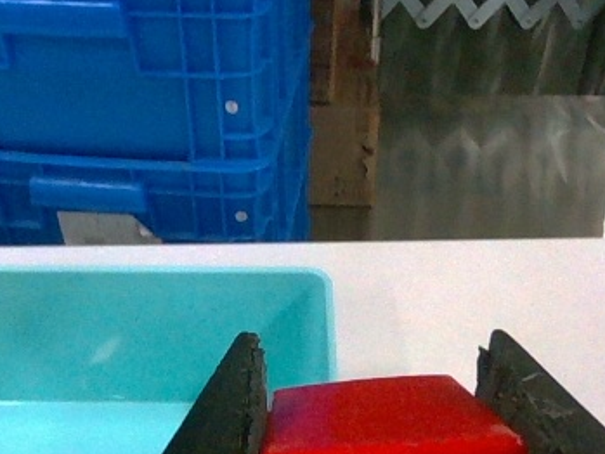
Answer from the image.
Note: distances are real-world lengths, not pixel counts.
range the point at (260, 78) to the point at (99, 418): 0.295 metres
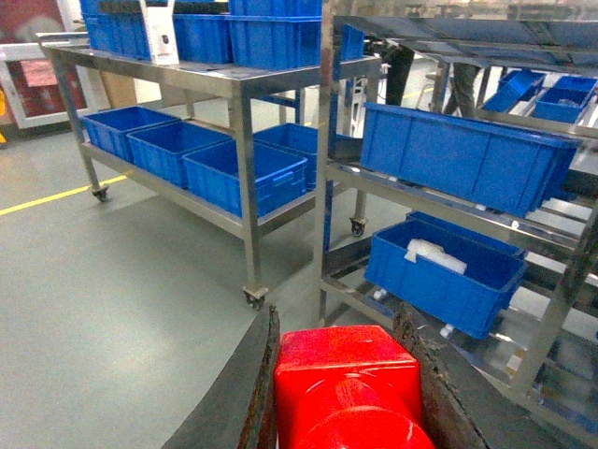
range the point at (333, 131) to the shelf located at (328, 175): 0.125 metres
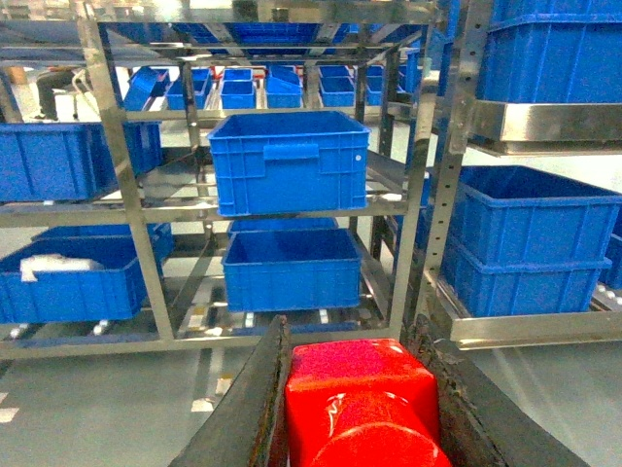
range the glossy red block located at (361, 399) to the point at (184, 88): 1.554 metres
